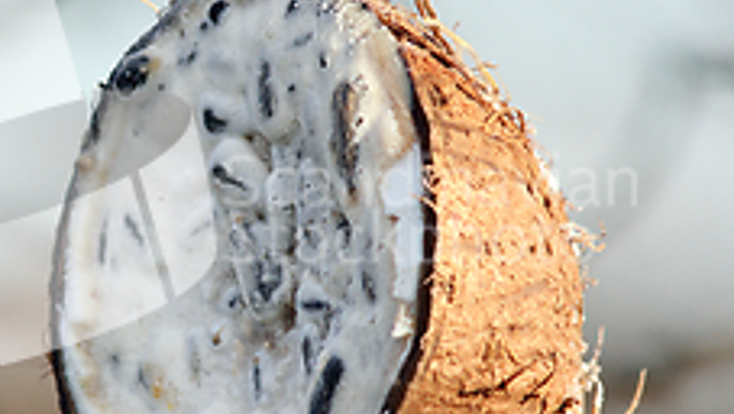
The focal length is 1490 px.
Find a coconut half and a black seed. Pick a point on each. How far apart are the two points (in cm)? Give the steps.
Coconut half: pixel (312, 295), depth ≈ 24.1 cm
Black seed: pixel (344, 134), depth ≈ 23.4 cm
Difference across the image ≈ 2.6 cm
Depth difference = 24.1 − 23.4 = 0.7 cm
Distance = √(difference across the image² + depth difference²) = √(2.6² + 0.7²) = 2.7 cm
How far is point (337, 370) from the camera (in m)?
0.231
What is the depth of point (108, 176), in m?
0.281
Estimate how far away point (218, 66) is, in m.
0.260
